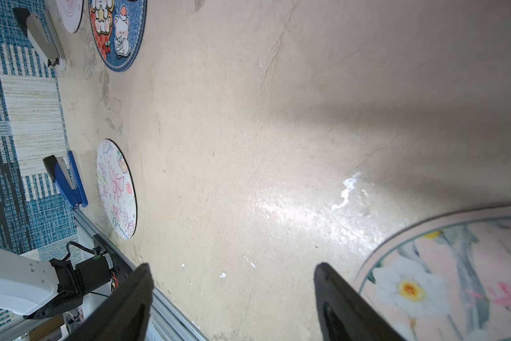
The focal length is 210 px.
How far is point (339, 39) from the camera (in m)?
0.127
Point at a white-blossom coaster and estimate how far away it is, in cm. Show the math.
Location: (117, 190)
Edge pixels: (107, 139), (125, 238)
Span in pixels = sqrt((125 - 107)^2 + (238 - 139)^2) = 101 px
Physical span: about 18.3 cm
Depth = focal length * physical span / span in pixels = 210 * 18.3 / 101 = 38.0 cm
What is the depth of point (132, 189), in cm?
35.6
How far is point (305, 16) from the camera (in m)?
0.137
